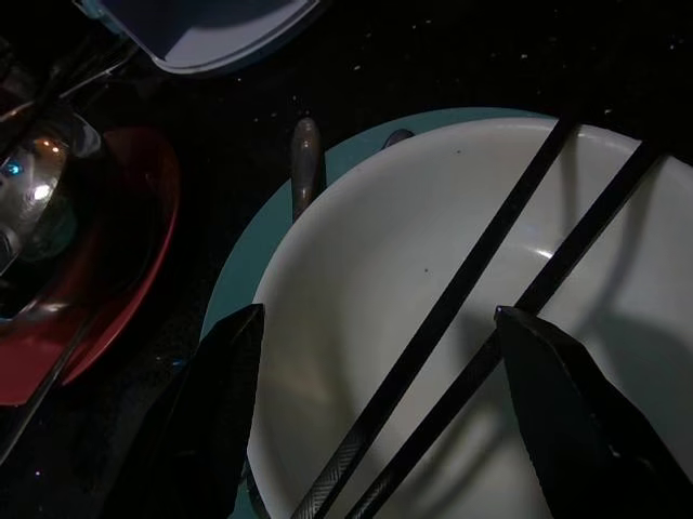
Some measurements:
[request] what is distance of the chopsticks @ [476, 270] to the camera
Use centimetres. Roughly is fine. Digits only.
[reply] 12
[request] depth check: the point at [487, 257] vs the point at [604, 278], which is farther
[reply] point at [604, 278]
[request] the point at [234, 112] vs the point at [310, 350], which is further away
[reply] point at [234, 112]
